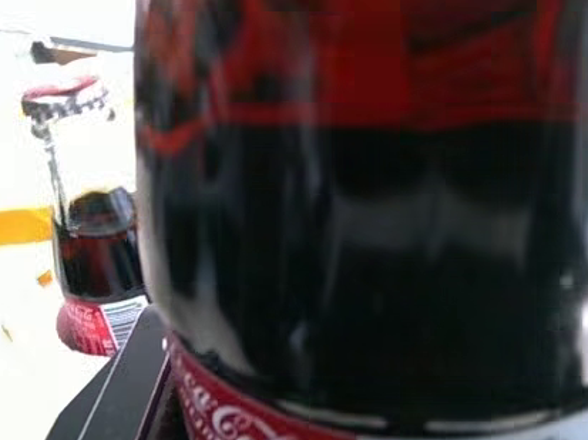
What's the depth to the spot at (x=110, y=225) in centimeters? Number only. 20.8
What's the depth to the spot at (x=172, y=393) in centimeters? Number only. 6.6
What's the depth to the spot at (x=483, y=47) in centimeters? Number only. 5.1
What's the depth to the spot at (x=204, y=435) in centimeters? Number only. 5.9
